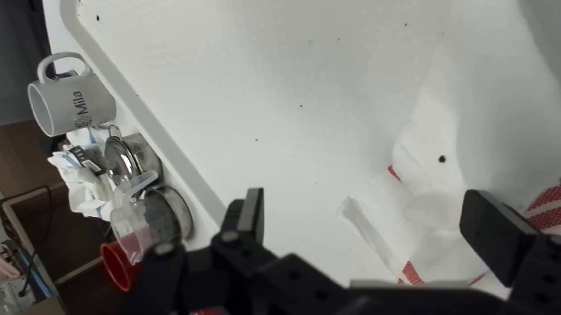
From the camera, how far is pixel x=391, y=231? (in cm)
Around 30.1 cm.
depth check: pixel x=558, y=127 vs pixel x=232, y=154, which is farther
Pixel x=232, y=154.
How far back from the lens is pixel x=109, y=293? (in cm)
Around 176.9 cm.
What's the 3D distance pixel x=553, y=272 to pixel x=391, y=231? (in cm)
Around 21.2 cm.
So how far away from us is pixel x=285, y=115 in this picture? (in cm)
Around 33.9 cm.
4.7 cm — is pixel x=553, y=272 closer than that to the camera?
Nope.
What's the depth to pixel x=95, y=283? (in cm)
Around 172.6 cm.
